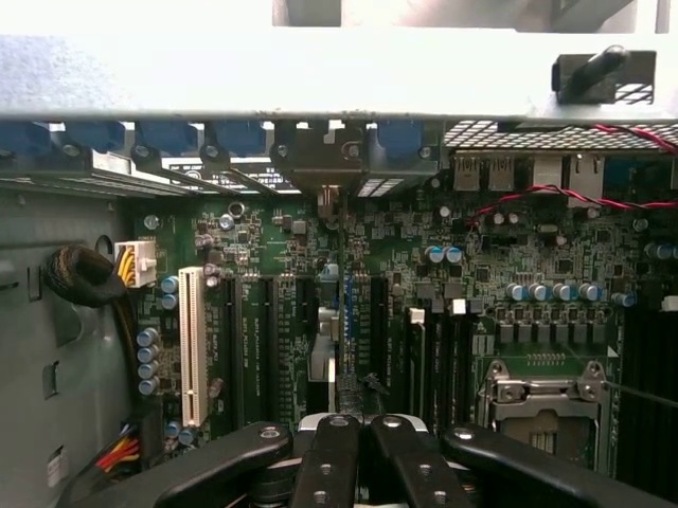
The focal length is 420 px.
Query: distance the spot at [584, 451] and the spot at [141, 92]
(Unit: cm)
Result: Close to 27.9 cm.
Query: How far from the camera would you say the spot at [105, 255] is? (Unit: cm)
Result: It's about 21.6 cm away.
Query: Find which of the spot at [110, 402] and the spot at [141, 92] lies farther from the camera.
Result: The spot at [110, 402] is further.
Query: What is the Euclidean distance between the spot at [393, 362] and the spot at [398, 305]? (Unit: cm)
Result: Looks like 3.3 cm.
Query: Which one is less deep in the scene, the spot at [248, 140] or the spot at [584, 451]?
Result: The nearer one is the spot at [248, 140].
